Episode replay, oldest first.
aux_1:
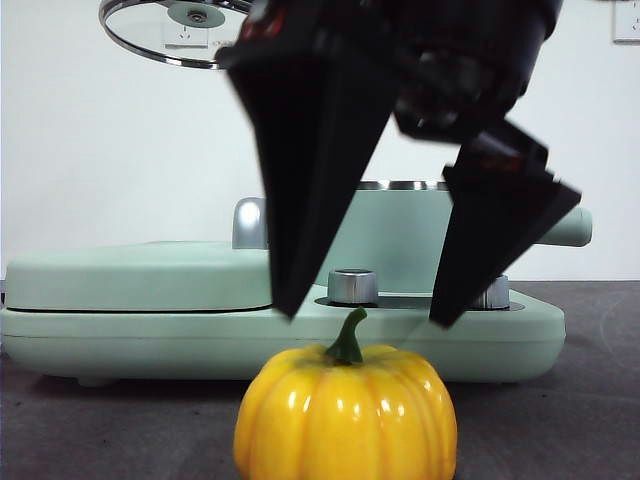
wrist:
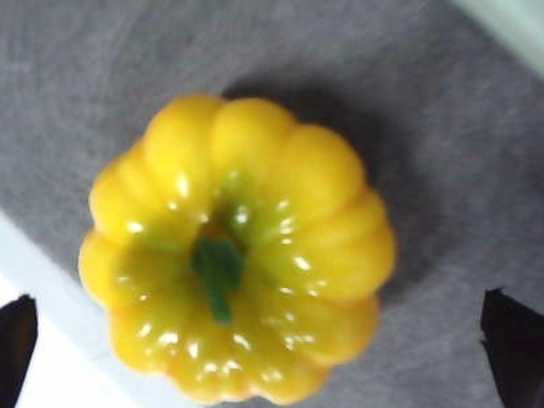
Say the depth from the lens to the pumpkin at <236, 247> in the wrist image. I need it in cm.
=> approximately 14.5 cm
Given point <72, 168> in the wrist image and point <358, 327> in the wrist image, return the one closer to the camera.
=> point <358, 327> in the wrist image
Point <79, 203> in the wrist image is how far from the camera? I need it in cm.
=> approximately 20.1 cm
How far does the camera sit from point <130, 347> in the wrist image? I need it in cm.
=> approximately 15.0 cm
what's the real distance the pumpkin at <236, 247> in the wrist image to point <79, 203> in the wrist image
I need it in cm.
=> approximately 8.0 cm
